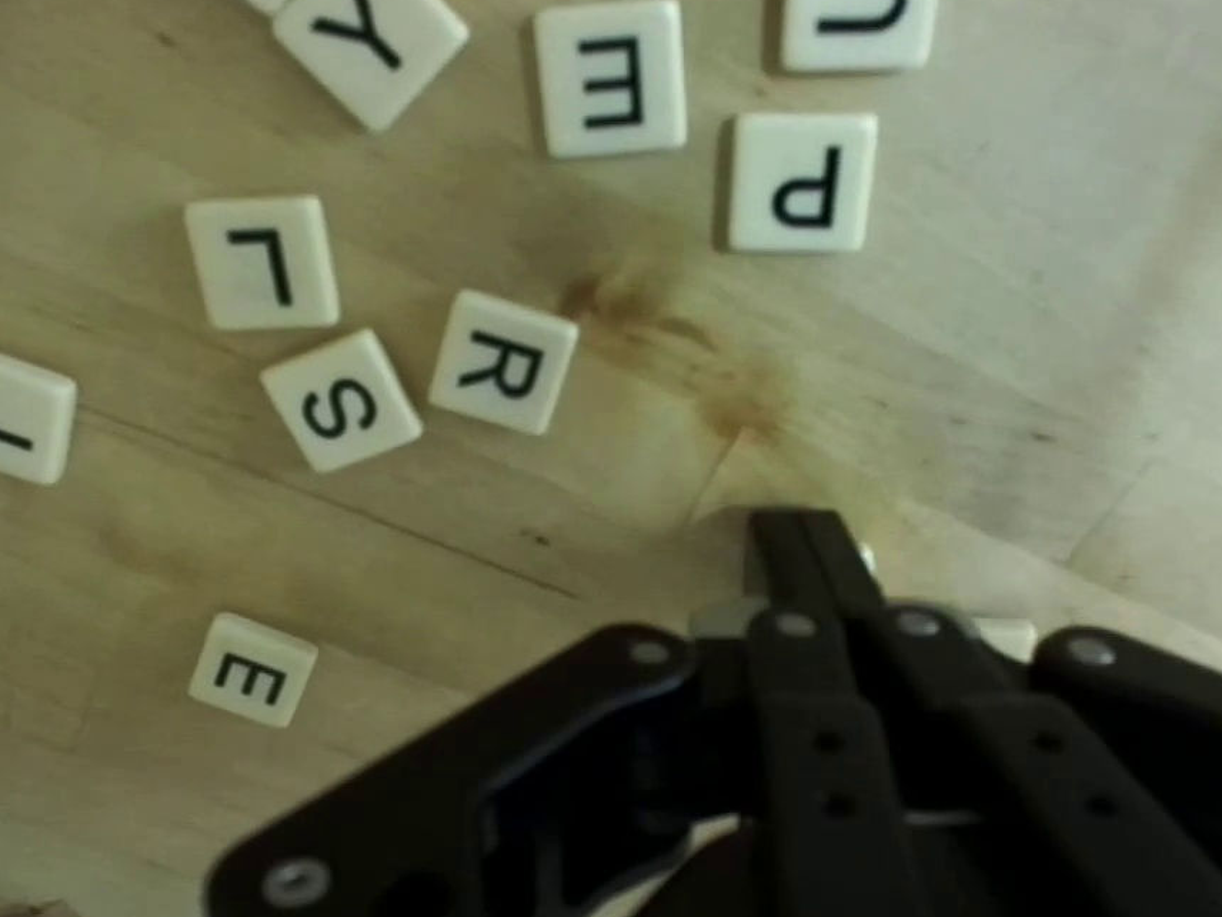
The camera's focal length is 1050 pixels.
A grasp on the letter block at <336, 389> requires a jaw opening of about nineteen millimetres.
From where the picture was taken, the letter block at <336, 389> is about one hundred fifty-eight millimetres away.
